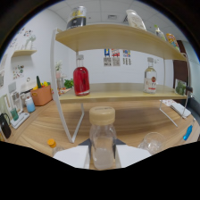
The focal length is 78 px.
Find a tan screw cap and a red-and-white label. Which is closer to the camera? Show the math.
Tan screw cap: pixel (102, 115), depth ≈ 8.4 cm
Red-and-white label: pixel (151, 80), depth ≈ 16.2 cm
Depths: 8.4 < 16.2
Closer: tan screw cap
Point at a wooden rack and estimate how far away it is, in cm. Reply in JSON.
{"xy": [116, 91], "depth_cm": 20.4}
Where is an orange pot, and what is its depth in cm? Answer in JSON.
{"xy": [41, 95], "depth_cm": 49.6}
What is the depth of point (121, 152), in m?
0.07
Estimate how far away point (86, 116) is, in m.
0.39
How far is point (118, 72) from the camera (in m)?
1.88
